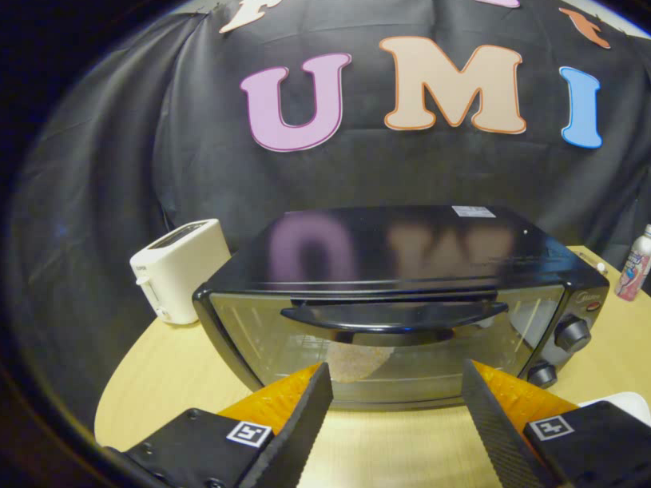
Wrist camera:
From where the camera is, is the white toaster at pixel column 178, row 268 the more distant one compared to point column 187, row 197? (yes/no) no
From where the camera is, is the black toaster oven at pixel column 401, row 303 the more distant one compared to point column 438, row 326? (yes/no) yes
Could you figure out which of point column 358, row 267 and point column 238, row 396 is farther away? point column 238, row 396
